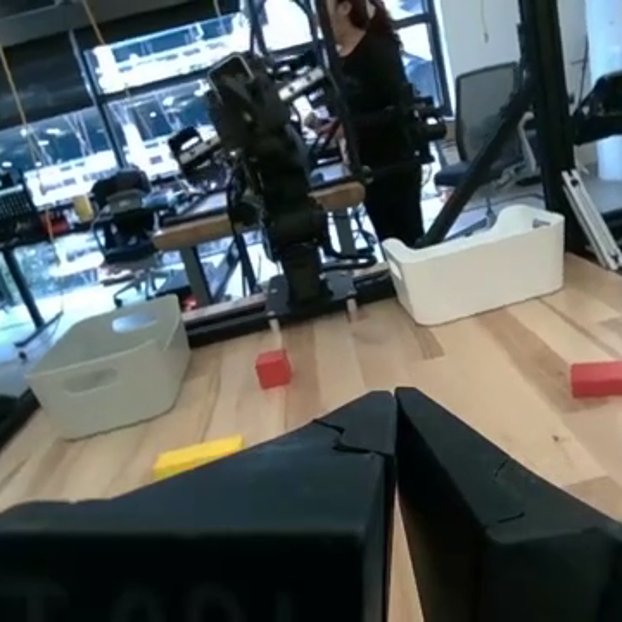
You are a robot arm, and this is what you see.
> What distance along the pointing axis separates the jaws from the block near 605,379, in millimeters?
~290mm
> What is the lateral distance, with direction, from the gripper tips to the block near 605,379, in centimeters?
Right by 19.4cm
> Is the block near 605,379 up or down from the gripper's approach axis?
Down
